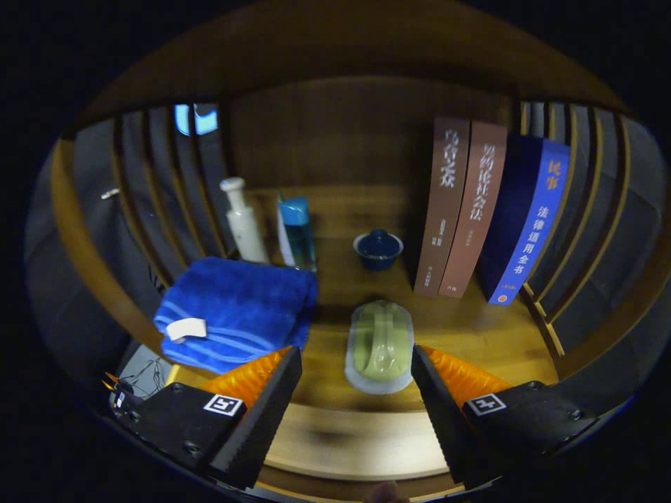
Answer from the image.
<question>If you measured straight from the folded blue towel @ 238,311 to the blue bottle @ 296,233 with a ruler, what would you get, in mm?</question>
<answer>about 142 millimeters</answer>
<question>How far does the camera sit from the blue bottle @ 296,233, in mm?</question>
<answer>about 311 millimeters</answer>
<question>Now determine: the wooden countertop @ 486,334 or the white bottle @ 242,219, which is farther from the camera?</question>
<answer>the white bottle</answer>
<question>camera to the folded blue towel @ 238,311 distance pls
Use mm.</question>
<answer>about 225 millimeters</answer>
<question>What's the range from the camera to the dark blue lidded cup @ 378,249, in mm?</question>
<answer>about 338 millimeters</answer>
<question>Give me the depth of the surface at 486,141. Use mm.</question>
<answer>about 160 millimeters</answer>
